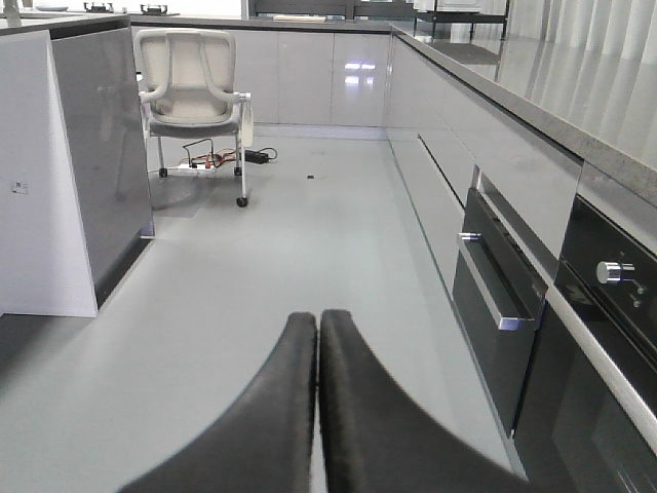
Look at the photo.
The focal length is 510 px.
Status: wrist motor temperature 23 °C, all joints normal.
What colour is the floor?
The floor is light grey.
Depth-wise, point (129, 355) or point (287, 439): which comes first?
Point (287, 439).
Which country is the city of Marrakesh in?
Morocco
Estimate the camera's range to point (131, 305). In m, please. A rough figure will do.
Around 1.8 metres.
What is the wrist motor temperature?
23 °C
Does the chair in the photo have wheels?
Yes, it does
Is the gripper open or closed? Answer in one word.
Closed
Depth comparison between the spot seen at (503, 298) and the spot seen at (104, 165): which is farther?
The spot seen at (104, 165).
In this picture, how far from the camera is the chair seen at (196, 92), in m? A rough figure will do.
Around 2.4 metres.
